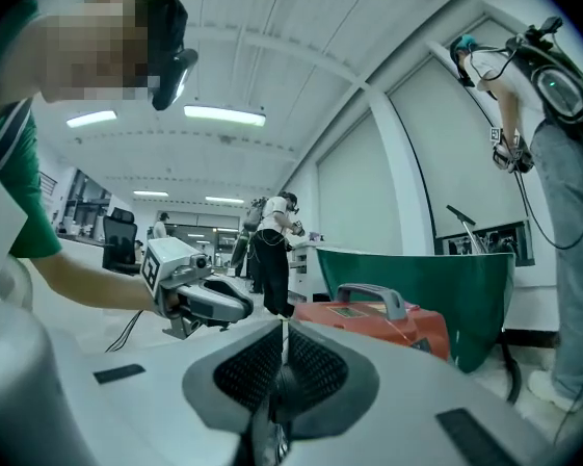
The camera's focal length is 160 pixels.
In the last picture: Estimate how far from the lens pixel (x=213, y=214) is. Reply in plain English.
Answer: Pixel (x=213, y=214) sits about 489 cm away.
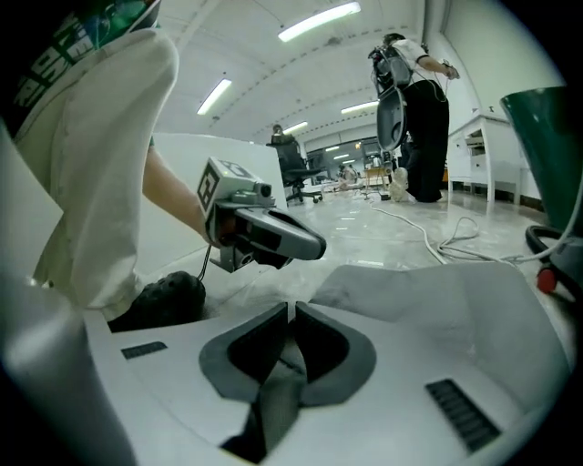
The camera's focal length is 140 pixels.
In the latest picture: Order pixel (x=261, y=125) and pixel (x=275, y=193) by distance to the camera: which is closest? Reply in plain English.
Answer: It's pixel (x=275, y=193).
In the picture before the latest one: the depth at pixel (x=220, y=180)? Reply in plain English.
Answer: Estimated at 418 cm.
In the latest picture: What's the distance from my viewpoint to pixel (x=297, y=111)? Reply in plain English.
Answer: It's about 344 cm away.
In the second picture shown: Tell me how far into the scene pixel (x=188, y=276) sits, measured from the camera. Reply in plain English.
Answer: 21 cm from the camera.
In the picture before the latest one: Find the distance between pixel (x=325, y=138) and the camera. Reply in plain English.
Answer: 246 cm.
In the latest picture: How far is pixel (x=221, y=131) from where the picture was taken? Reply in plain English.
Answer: It's about 366 cm away.
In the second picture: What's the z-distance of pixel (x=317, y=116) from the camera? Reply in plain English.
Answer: Estimated at 393 cm.
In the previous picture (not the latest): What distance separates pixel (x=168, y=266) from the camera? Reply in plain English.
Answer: Close to 19 cm.
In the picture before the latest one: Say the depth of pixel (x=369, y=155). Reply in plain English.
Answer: The camera is 182 cm from pixel (x=369, y=155).
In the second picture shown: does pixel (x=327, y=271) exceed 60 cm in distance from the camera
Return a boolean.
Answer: False
